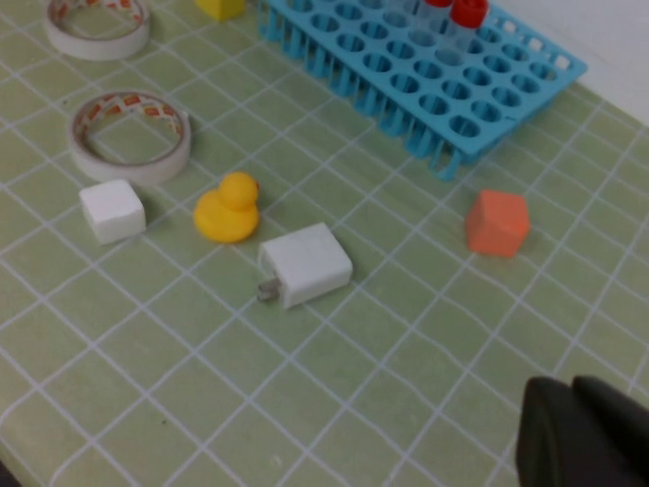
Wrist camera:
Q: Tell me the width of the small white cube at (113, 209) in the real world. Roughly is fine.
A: 4 cm
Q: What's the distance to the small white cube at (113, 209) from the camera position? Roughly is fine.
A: 43 cm
